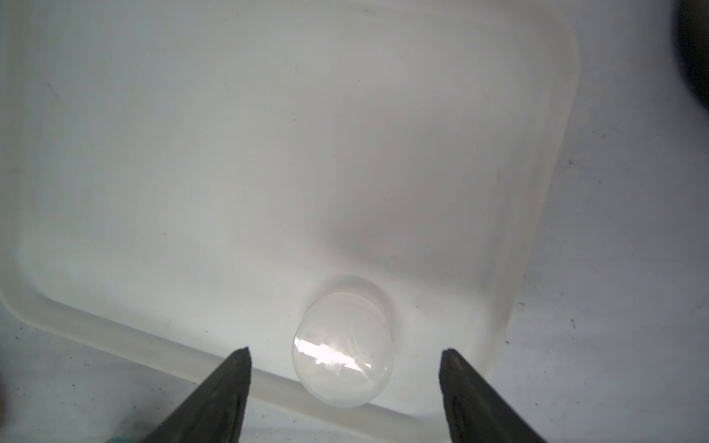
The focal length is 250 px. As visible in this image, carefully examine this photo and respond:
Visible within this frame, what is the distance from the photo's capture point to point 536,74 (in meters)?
0.122

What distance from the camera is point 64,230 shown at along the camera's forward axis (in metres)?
0.157

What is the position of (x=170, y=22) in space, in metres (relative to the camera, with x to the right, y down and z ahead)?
(-0.097, -0.104, 0.138)

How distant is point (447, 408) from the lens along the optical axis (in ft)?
0.290

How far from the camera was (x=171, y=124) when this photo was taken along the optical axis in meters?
0.143

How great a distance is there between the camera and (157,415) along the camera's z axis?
169 mm

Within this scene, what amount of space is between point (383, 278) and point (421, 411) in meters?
0.079

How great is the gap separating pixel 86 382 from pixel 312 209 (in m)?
0.199

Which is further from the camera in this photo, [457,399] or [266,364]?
[266,364]

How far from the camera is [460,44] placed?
12.5 cm

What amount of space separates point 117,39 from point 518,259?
0.252 m

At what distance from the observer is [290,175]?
139 mm

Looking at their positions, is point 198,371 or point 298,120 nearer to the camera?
point 298,120

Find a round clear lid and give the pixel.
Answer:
(343, 356)

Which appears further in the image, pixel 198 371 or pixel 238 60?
pixel 198 371

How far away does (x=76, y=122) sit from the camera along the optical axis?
149 mm

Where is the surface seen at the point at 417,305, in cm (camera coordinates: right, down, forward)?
(4.1, 4.5, 14.0)
